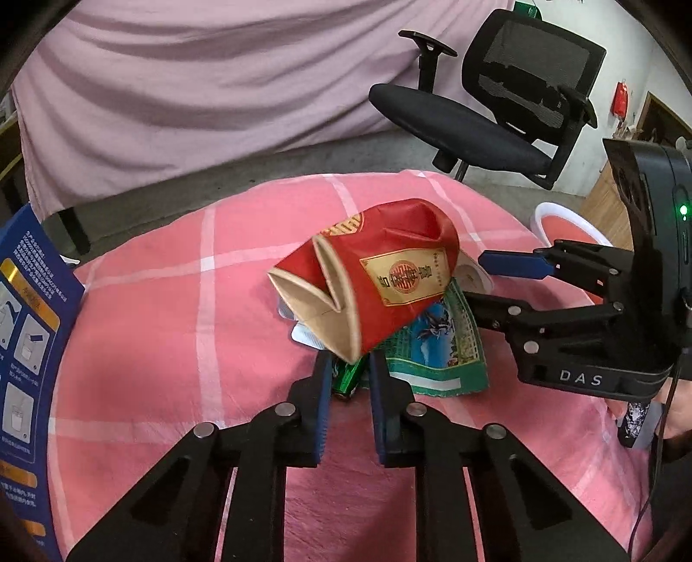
The range from the camera to the point at column 236, row 258 is 15.0 cm.
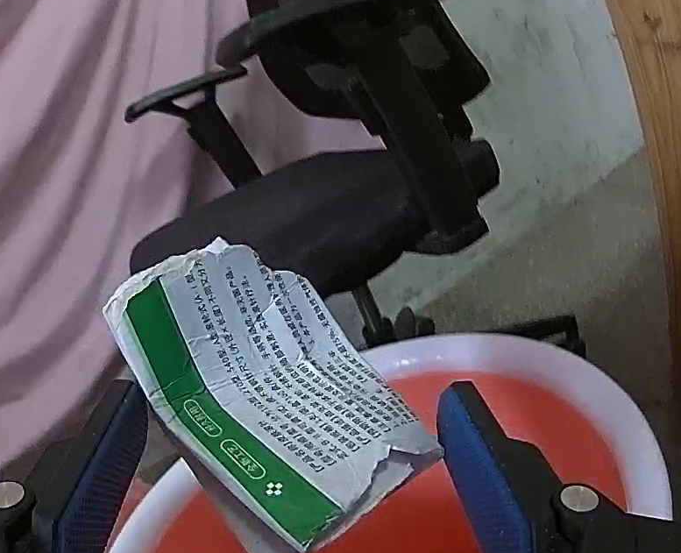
The range from the camera to the point at column 464, row 175 is 50.0 cm.
